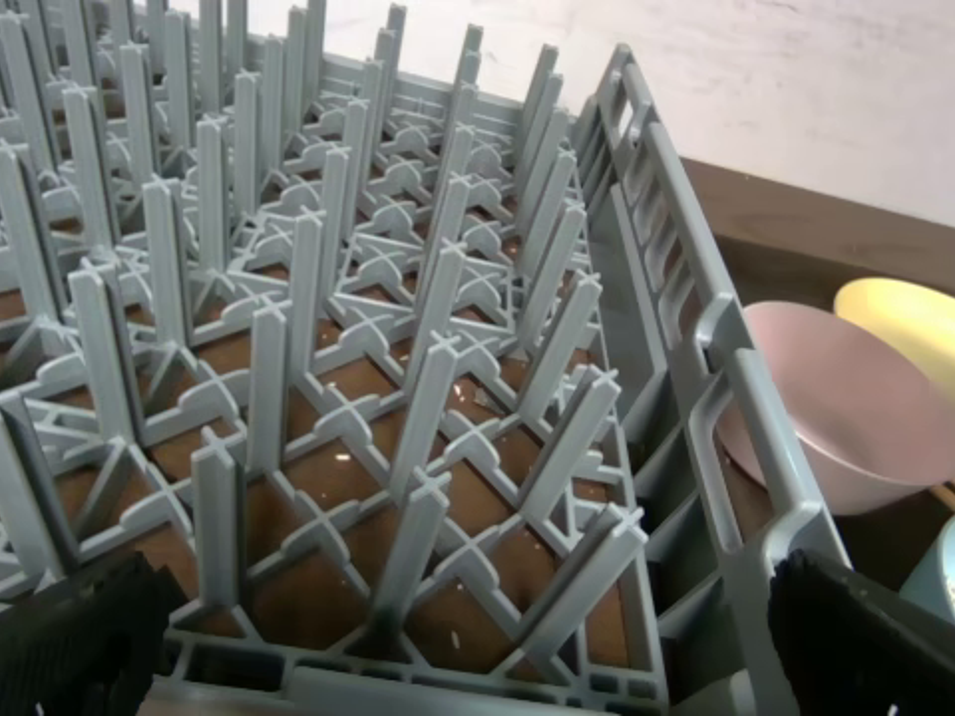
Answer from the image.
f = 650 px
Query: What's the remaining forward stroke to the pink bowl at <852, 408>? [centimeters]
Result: The pink bowl at <852, 408> is 22.8cm ahead.
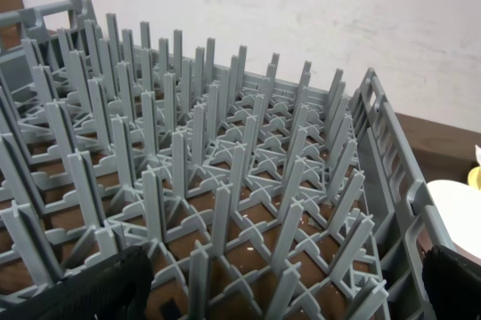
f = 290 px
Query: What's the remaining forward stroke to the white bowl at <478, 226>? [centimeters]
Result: The white bowl at <478, 226> is 20.0cm ahead.
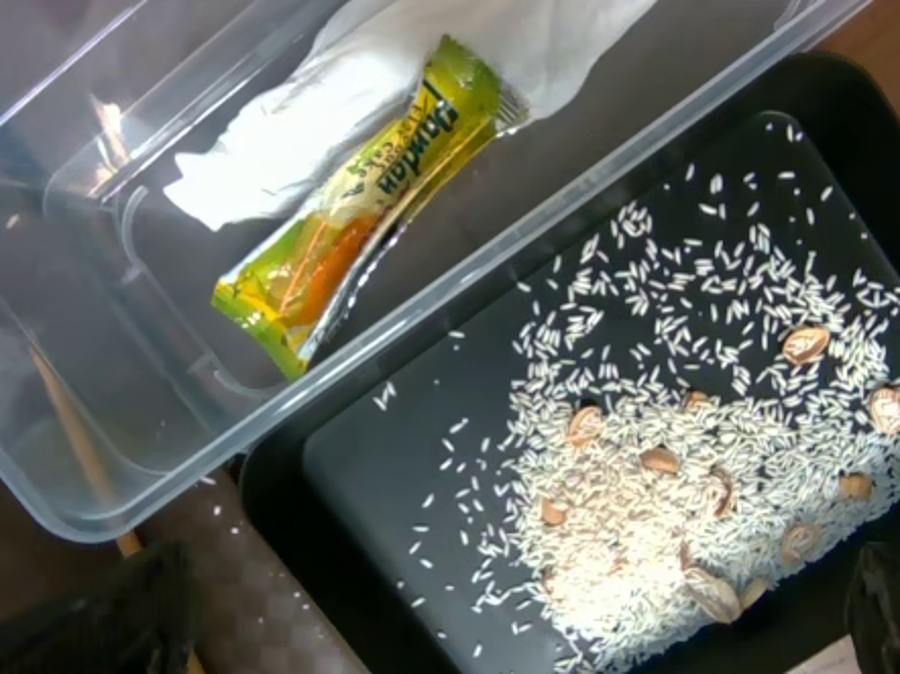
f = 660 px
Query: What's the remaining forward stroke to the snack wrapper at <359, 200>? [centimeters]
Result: The snack wrapper at <359, 200> is 17.0cm ahead.
